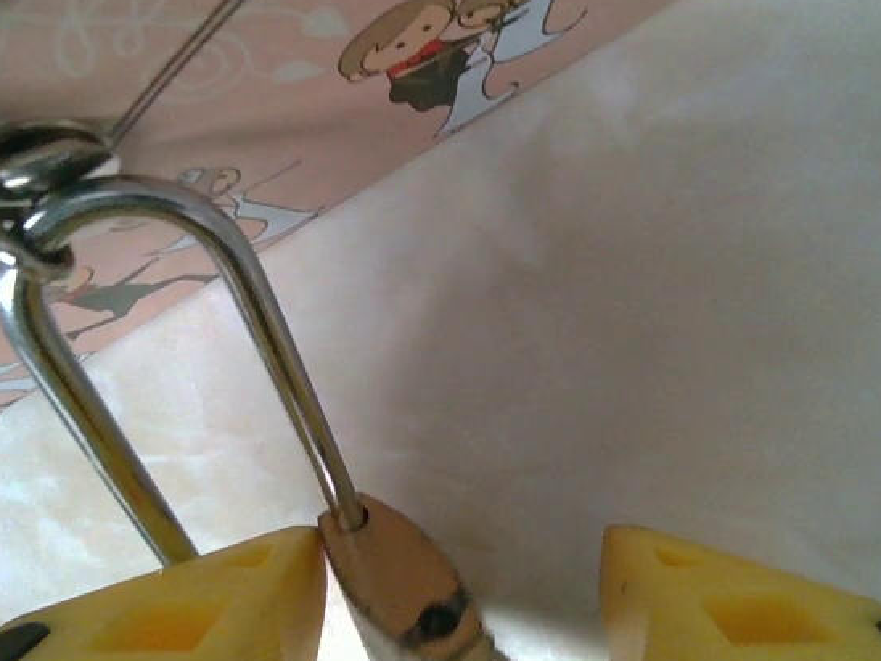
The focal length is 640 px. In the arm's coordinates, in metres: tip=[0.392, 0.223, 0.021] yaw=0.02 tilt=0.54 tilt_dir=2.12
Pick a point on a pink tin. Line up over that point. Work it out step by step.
Pink tin: pixel (291, 95)
Where the gripper would land: (464, 557)
Gap right in the picture ≈ -0.010 m
Gap up in the picture ≈ 0.059 m
Picture right, in the arm's axes = (cos(yaw), sin(yaw)) = (cos(0.02), sin(0.02)) = (1.000, 0.020)
Picture up, in the arm's axes = (-sin(yaw), cos(yaw)) = (-0.020, 1.000)
Move = gap right * picture right + gap up * picture up = -0.010 * (1.000, 0.020) + 0.059 * (-0.020, 1.000) = (-0.011, 0.059) m
Target = tip + move = (0.392, 0.223) + (-0.011, 0.059) = (0.381, 0.282) m
Distance to move = sqrt((-0.011)^2 + 0.059^2) = 0.060 m
Lined up to begin with (within 0.02 m)? 0.060 >= 0.02, so no
